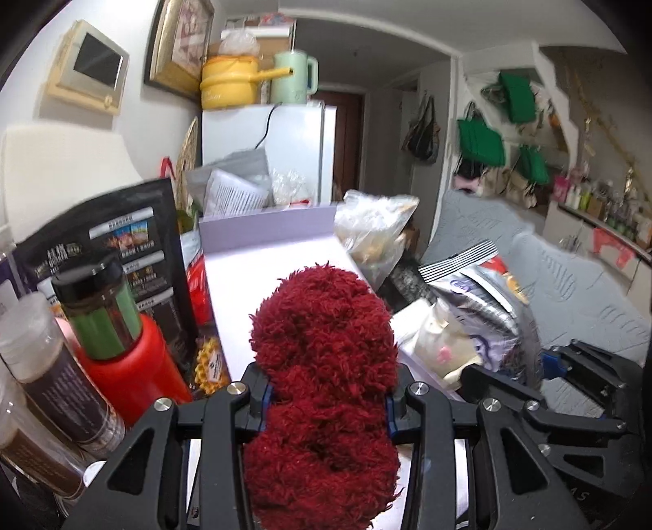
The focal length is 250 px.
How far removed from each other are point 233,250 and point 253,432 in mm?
330

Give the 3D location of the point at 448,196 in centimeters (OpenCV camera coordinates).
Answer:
(49.5, -31.8, 87.7)

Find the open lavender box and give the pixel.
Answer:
(277, 261)

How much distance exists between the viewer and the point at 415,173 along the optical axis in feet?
7.239

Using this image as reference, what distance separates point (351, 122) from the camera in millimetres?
3261

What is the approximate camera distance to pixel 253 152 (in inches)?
17.75

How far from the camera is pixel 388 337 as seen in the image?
8.2 centimetres

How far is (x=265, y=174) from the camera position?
1.582 feet

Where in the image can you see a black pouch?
(118, 253)

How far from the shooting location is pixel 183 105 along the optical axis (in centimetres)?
66.5

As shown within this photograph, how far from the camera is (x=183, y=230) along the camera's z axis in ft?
1.523

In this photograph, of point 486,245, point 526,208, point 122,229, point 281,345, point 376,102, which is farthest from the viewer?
point 376,102

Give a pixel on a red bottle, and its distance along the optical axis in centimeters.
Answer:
(135, 367), 15.7 centimeters

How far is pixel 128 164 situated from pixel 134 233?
1.042ft

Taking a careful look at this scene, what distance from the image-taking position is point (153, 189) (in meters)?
0.232

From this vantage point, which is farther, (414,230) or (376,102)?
(376,102)

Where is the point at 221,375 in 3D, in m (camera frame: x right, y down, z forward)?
(-0.129, 0.124, 0.277)

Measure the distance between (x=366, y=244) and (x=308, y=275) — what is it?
35.7 centimetres

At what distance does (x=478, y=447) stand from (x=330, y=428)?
0.157ft

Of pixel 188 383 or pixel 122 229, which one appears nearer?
pixel 122 229
